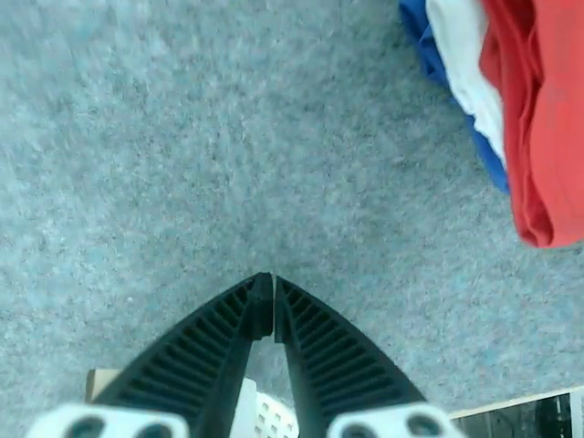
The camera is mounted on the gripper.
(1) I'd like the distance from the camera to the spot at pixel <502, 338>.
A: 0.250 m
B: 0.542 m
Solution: A: 0.250 m
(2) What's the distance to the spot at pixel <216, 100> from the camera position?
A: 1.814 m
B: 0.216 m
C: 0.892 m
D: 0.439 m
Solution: B: 0.216 m
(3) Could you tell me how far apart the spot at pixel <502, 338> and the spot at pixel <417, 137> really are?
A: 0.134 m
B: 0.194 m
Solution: A: 0.134 m
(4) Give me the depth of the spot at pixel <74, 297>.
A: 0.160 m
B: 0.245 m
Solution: B: 0.245 m
